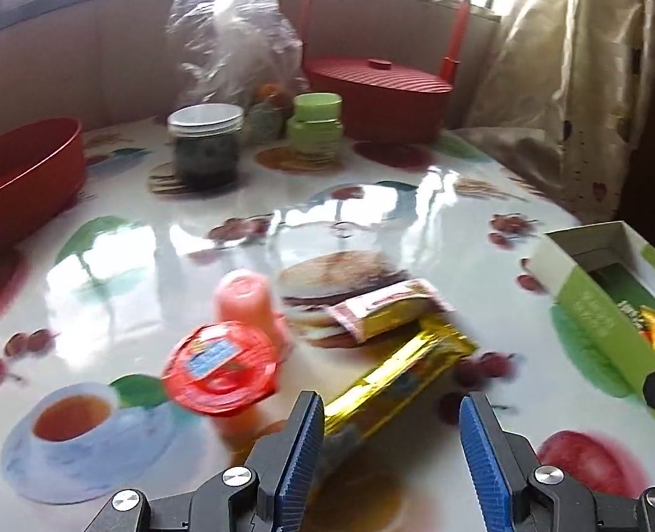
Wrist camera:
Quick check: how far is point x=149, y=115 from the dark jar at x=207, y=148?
263 mm.

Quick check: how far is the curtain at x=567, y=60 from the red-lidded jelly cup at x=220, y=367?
780 mm.

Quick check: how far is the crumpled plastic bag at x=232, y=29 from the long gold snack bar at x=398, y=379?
392 mm.

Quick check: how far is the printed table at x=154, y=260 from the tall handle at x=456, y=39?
511 mm.

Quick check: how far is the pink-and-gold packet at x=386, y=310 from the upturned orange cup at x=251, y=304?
77 mm.

